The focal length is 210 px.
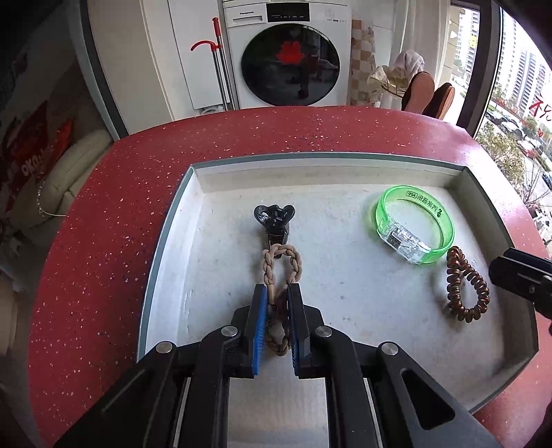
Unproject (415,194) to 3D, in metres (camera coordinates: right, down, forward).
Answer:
(0.128, -0.039, 0.168)

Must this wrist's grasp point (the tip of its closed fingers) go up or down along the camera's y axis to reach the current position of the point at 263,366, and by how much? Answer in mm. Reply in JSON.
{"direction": "down", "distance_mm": 44}

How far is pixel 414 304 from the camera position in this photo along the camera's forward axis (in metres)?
0.122

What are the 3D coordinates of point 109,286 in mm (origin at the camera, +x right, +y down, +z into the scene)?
(-157, 47, 148)

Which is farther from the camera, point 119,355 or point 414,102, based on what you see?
point 414,102

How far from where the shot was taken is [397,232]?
14.1cm

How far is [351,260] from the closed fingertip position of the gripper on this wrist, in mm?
57

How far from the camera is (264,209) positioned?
5.83 inches

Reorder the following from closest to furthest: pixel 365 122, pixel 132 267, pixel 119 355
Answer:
pixel 119 355 < pixel 132 267 < pixel 365 122

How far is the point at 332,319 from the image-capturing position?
0.124 m

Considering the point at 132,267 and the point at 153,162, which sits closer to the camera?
the point at 132,267

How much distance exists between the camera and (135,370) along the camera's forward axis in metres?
0.050

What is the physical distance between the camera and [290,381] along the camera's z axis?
104mm

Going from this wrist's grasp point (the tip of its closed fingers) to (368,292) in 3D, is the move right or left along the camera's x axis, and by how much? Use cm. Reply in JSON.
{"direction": "right", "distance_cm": 6.1}

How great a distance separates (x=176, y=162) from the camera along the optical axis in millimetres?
240

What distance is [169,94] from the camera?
2.253ft

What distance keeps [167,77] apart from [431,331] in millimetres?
1102

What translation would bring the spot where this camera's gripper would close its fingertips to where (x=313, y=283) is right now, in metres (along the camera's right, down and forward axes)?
(0.023, -0.003, 0.008)

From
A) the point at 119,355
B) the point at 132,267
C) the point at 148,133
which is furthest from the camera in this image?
the point at 148,133

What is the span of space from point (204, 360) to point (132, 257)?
0.500ft

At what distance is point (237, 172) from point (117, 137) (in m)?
1.049

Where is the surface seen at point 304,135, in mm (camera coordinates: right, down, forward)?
(33, -129, 250)

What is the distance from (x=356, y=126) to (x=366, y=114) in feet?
0.193

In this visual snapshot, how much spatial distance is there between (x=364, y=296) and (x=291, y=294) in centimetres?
5.6

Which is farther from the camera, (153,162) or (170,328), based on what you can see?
(153,162)

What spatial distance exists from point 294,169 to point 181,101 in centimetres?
103.2

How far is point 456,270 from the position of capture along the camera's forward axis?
11.2 cm
